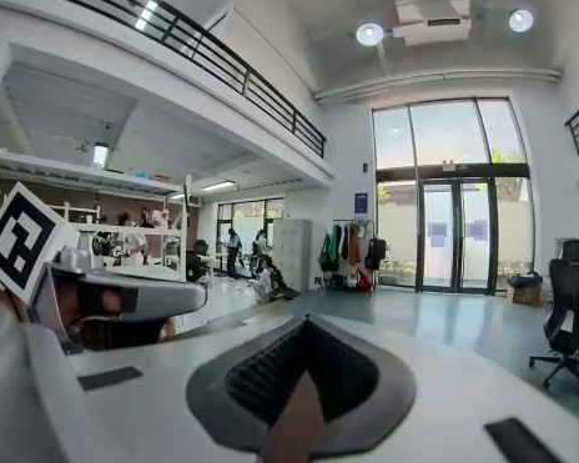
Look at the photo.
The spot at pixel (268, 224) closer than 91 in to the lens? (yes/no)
no
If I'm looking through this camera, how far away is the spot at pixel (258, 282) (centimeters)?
373.2 cm
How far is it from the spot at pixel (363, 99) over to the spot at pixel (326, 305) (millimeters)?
4856 mm
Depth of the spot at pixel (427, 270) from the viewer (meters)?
3.337 m
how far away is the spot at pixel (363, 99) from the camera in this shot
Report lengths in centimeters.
389.5 cm
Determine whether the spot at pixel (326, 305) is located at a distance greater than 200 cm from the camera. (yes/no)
yes
